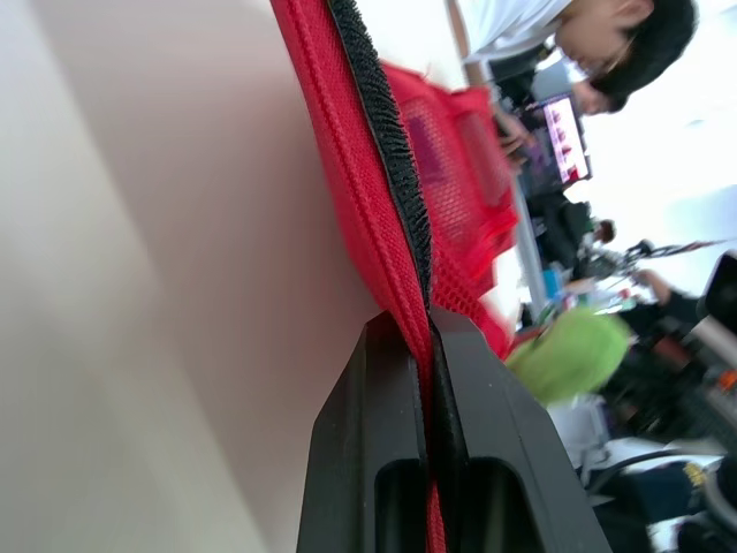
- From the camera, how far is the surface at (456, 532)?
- about 6.2 cm
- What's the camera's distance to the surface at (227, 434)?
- about 11.5 cm
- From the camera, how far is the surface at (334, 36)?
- about 7.7 cm
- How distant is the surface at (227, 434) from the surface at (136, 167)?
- about 7.0 cm
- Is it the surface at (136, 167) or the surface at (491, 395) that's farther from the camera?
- the surface at (136, 167)
